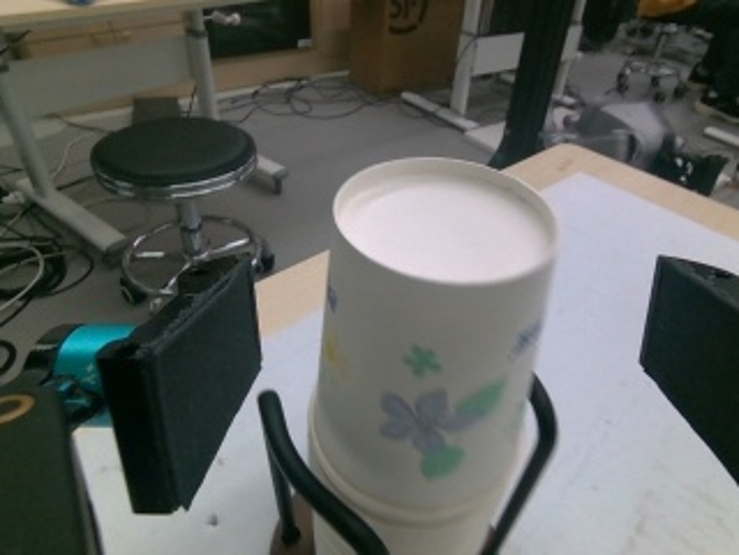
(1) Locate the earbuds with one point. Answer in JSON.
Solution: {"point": null}
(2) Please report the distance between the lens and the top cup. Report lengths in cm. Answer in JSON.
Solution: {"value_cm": 10.8}
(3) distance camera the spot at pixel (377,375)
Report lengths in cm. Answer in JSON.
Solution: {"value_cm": 11.8}
